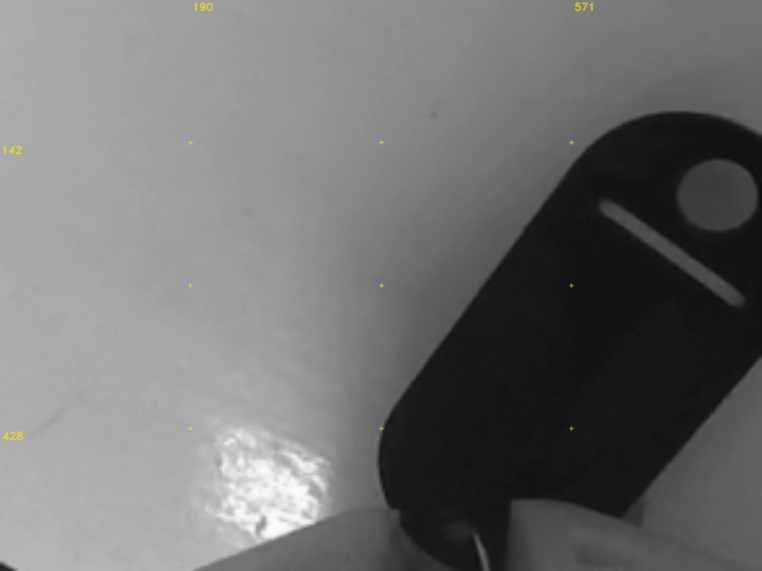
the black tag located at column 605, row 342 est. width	23 mm
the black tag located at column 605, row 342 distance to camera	91 mm
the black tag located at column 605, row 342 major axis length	49 mm
